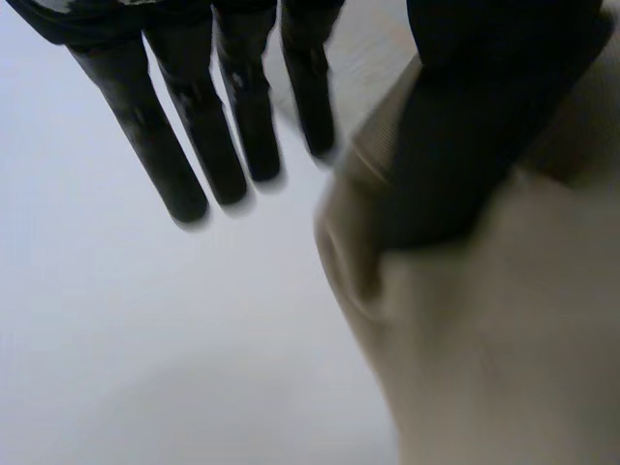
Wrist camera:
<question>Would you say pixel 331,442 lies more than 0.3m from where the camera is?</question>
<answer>yes</answer>
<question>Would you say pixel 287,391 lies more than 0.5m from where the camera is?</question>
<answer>yes</answer>
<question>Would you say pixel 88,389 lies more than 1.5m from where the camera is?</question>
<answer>no</answer>
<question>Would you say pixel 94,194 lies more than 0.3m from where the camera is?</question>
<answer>yes</answer>
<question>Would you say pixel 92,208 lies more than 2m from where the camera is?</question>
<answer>no</answer>
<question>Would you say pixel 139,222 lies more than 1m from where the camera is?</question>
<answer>no</answer>
